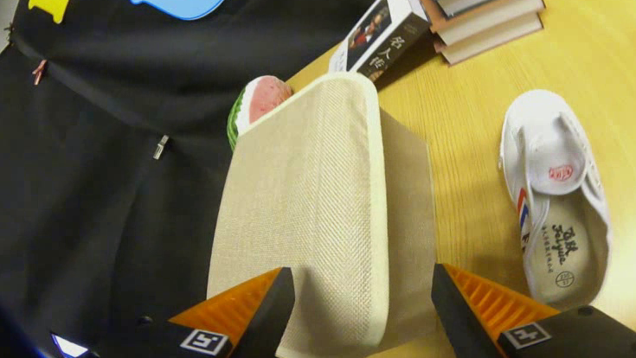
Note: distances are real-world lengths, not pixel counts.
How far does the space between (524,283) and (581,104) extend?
0.238 metres

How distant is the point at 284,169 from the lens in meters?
0.258

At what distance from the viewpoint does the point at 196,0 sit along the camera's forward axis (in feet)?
1.968

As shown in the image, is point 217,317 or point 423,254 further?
point 423,254

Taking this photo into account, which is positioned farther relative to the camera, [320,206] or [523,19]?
[523,19]

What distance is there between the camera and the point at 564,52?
0.225 m

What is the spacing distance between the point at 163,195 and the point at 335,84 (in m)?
0.982

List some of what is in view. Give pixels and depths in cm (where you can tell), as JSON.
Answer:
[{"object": "beige fabric storage box", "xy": [322, 198], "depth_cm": 20.6}, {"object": "white shoe", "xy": [555, 198]}, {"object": "watermelon-slice toy", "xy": [257, 101], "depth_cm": 63.2}, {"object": "round wooden table", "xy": [616, 51]}]

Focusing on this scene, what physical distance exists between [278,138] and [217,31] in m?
0.672

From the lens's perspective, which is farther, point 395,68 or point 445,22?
point 395,68

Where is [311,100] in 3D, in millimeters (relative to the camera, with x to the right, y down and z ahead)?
(-8, -88, 270)

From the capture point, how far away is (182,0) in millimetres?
590

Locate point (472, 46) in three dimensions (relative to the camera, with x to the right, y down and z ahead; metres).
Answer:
(0.221, -0.223, 0.326)

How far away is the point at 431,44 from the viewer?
41.9 centimetres

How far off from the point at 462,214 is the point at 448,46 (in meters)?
0.274

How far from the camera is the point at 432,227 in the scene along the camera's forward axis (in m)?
0.303

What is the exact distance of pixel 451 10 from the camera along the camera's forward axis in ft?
0.928

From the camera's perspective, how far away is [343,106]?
0.757 feet
